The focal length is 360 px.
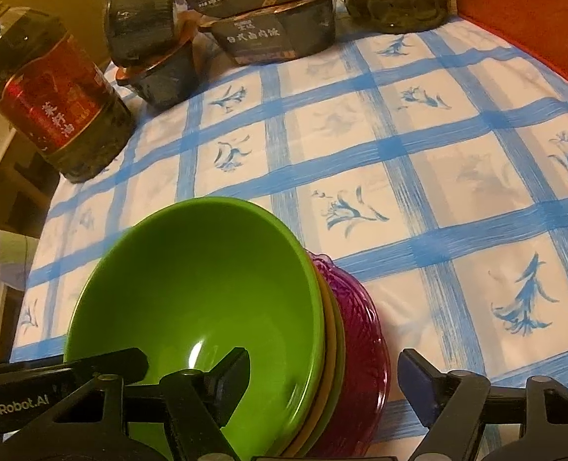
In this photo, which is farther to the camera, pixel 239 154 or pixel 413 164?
pixel 239 154

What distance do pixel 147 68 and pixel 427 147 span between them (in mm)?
378

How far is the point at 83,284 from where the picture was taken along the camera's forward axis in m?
0.397

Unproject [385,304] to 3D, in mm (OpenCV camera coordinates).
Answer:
(74, 53, 259)

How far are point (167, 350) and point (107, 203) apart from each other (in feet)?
1.082

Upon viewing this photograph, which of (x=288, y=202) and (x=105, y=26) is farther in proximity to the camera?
(x=105, y=26)

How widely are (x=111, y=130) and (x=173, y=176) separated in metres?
0.178

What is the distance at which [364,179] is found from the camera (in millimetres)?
325

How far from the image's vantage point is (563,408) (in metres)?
0.061

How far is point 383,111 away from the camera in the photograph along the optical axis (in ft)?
1.190

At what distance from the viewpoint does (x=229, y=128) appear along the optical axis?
0.436m

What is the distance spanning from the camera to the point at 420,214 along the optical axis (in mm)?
286

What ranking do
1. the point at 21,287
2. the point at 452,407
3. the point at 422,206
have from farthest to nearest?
the point at 21,287 → the point at 422,206 → the point at 452,407

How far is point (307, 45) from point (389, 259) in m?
0.326

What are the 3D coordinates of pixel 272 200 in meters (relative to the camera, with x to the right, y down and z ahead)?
(-0.011, -0.028, 0.350)

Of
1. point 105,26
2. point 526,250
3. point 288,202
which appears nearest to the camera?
point 526,250

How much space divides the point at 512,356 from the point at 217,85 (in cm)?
49.6

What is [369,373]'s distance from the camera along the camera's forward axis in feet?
0.645

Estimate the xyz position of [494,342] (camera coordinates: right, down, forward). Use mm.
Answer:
(143, 75, 214)

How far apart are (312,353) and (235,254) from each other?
91 mm

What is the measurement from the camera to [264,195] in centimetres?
35.7

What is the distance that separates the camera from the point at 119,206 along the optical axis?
0.443m

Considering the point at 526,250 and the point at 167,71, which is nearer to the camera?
the point at 526,250
